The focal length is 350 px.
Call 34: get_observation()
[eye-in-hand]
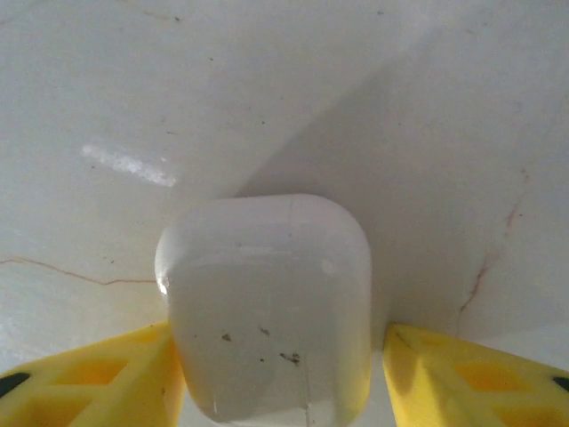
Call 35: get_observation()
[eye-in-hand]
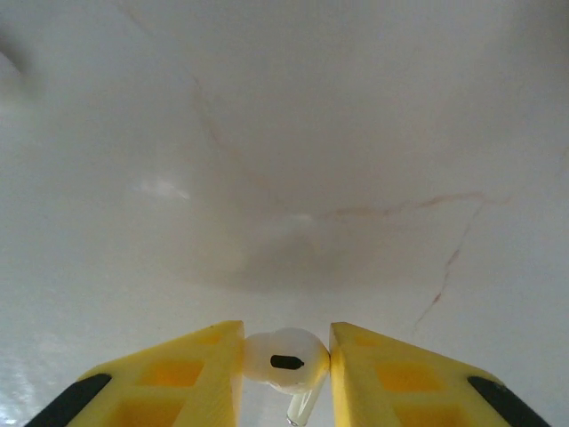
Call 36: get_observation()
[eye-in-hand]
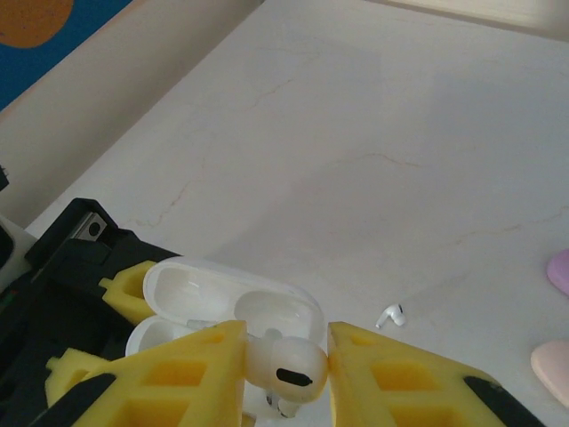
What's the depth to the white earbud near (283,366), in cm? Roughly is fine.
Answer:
8cm.
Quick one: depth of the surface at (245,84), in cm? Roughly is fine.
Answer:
61cm.
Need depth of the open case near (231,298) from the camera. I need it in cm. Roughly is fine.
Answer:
11cm.
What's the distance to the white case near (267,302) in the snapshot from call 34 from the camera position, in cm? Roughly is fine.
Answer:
7cm.
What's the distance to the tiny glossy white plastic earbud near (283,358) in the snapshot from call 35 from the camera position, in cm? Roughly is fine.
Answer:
8cm.
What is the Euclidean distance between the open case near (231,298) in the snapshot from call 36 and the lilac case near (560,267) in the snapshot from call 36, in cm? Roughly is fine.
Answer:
36cm.
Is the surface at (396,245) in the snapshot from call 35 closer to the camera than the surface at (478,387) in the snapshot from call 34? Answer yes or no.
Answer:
No.
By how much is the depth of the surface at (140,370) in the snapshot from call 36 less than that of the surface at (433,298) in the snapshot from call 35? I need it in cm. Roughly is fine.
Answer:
4cm.
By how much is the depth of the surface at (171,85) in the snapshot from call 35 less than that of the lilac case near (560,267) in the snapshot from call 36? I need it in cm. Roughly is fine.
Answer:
26cm.
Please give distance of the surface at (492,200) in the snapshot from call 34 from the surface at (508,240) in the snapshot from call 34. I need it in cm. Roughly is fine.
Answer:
1cm.
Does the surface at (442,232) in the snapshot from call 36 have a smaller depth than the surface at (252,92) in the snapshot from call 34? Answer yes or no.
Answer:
No.
